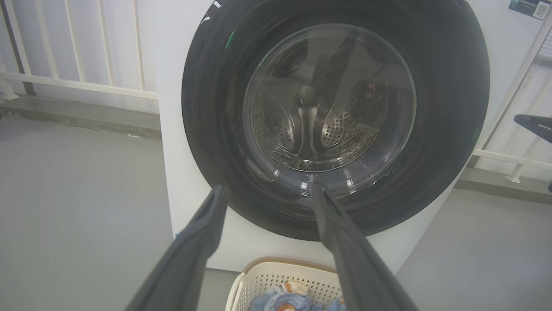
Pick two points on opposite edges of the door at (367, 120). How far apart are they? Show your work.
Physical size ≈ 45.9 cm
Endpoints: (183, 120), (484, 120)
Size in pixels = 484 − 183 = 301 px
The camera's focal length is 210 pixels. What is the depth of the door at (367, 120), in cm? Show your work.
Depth = focal length × physical size ÷ size in pixels = 210 × 45.9 ÷ 301 = 32.0 cm
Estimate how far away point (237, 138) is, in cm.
38.9
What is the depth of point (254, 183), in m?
0.410
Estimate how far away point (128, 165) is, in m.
0.956
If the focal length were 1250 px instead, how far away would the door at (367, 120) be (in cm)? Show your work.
Depth = focal length × physical size ÷ size in pixels = 1250 × 45.9 ÷ 301 = 190.6 cm
